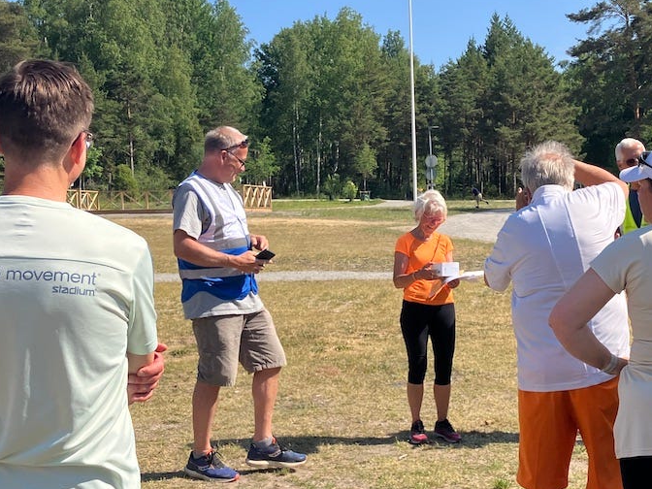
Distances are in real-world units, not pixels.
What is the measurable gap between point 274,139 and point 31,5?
22013 mm

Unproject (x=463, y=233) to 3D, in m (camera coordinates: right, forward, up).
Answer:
(4.44, 28.49, 0.36)

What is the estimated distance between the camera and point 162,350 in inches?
95.9

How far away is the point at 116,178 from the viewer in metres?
64.9

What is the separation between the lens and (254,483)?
579 cm

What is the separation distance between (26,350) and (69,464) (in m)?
0.27

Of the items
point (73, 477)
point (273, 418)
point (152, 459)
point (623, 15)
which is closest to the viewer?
point (73, 477)

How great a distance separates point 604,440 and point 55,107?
104 inches

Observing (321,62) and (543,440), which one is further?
(321,62)

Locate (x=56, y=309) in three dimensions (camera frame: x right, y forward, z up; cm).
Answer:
(-58, 201, -14)

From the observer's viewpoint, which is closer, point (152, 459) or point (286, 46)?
point (152, 459)

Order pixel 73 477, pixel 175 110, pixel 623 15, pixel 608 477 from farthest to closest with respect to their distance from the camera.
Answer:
pixel 175 110
pixel 623 15
pixel 608 477
pixel 73 477

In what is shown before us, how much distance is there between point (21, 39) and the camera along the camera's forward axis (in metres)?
64.4

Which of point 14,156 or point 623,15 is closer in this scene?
point 14,156

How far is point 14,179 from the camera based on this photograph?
2146 mm

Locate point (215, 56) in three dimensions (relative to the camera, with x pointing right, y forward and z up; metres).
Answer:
(-9.36, 79.28, 16.22)

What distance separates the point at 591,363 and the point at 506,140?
6286cm

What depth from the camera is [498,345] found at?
10382mm

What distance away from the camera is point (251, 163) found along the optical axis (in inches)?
3008

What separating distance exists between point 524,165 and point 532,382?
106 cm

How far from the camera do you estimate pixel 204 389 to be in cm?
579

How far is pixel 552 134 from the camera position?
212ft

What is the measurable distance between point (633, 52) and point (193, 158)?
111 ft
